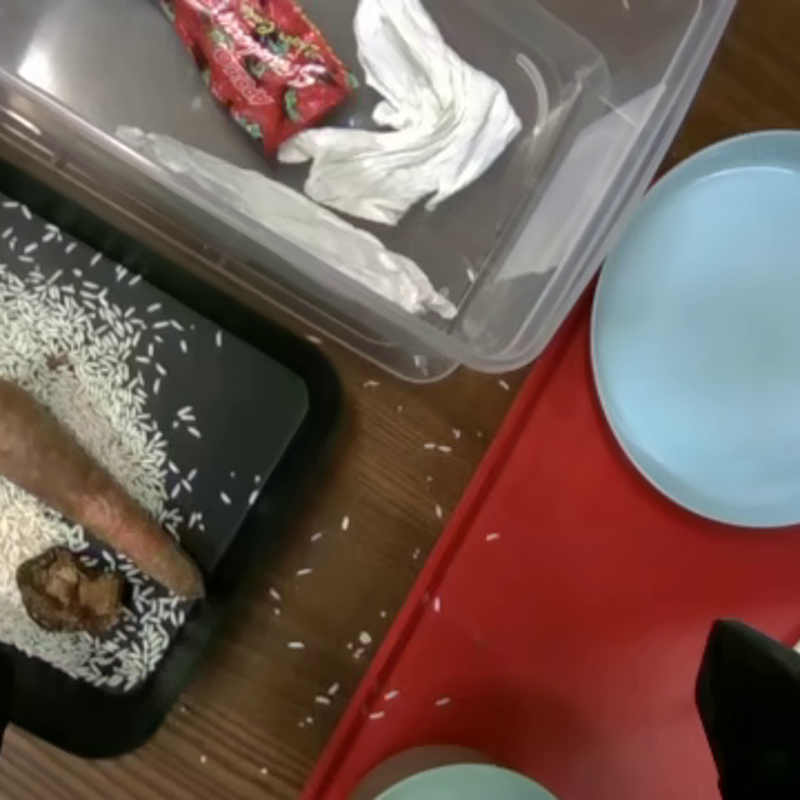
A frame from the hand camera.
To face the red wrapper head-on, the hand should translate 3.4 centimeters left and 6.2 centimeters up.
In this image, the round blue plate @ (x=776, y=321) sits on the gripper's right.
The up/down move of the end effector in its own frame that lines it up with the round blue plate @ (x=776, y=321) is 4.9 centimeters down.
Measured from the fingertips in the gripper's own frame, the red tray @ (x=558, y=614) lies 9.8 centimeters right, 17.2 centimeters down and 19.6 centimeters forward.
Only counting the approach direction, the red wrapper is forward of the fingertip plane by 27.0 centimeters.
